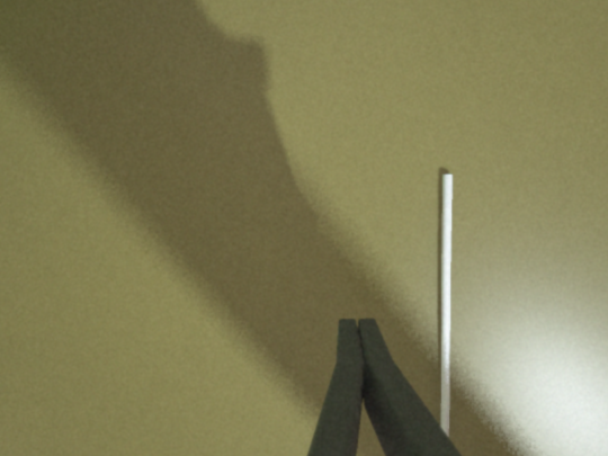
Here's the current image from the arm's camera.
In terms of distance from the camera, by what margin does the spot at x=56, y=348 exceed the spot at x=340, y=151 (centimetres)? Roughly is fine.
5 cm
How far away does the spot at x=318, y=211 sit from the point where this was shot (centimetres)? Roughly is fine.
16 cm
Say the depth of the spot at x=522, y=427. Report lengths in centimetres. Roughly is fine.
16 cm
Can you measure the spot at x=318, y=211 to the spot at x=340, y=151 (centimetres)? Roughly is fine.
3 cm
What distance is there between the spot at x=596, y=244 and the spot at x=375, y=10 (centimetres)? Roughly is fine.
13 cm
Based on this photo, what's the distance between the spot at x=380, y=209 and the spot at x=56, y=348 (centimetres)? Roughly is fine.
20 cm
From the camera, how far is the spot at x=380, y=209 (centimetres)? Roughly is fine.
16 cm
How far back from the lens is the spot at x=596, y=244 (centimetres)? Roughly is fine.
14 cm
